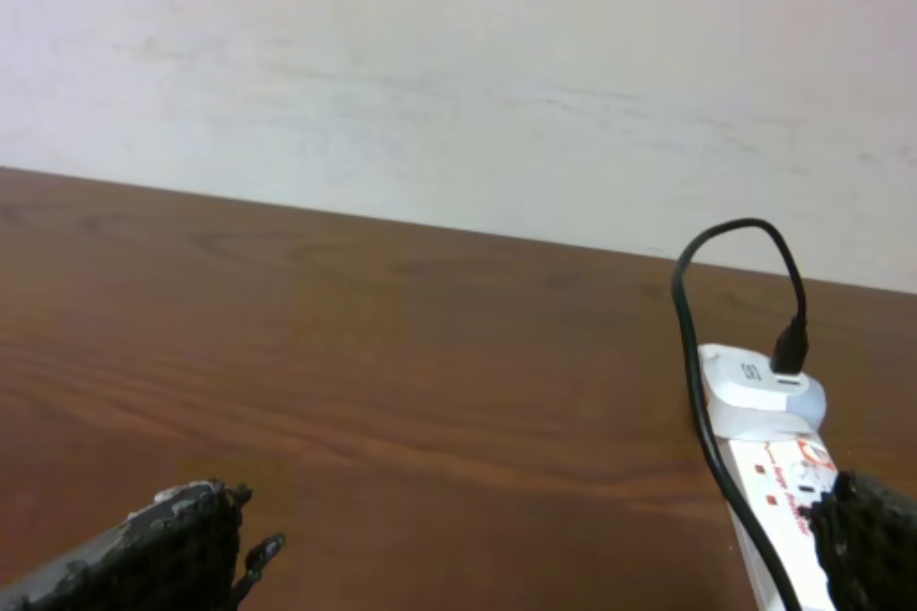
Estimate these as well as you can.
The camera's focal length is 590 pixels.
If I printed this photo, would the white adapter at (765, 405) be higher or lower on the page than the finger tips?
higher

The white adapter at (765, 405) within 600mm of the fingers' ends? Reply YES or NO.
YES

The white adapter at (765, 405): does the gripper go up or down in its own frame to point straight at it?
down

